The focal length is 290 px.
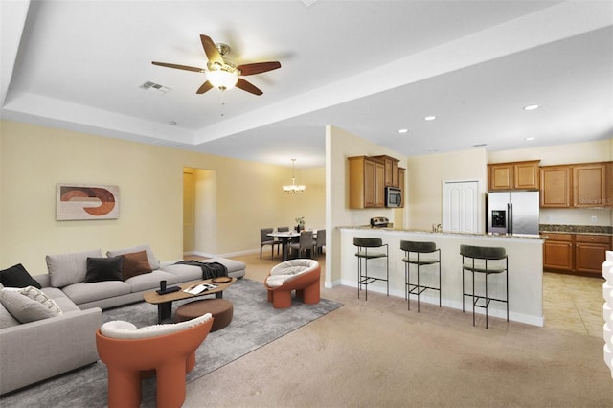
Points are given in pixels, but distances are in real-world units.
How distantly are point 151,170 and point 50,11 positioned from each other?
4.06 metres

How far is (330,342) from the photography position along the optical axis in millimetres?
2977

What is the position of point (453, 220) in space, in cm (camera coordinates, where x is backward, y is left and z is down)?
(-712, -360, 41)

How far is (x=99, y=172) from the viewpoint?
561 centimetres

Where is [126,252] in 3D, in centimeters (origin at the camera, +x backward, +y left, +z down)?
(-445, 275, 74)

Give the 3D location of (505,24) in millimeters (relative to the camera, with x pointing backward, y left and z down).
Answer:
(-2768, -1894, -1711)

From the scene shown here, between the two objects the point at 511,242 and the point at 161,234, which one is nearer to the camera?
the point at 511,242

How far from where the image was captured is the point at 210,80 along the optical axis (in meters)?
3.01

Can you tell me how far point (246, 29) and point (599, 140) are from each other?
715 cm

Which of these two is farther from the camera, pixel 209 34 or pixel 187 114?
pixel 187 114

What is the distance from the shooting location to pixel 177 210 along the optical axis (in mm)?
6848

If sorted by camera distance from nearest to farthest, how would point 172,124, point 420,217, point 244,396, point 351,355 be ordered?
point 244,396 < point 351,355 < point 172,124 < point 420,217

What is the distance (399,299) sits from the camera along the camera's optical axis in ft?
14.2

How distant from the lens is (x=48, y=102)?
4504 millimetres

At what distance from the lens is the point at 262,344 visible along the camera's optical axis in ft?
9.59

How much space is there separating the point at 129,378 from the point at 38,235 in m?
4.51

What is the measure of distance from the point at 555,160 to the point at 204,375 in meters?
7.70

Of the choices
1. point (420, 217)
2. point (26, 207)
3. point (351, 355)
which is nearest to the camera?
point (351, 355)

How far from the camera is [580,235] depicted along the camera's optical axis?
5.60 meters

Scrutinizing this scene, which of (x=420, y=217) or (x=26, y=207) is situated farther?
(x=420, y=217)

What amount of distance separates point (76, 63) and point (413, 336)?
498 cm

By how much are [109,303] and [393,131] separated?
5141 millimetres

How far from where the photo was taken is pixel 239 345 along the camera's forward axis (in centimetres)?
290
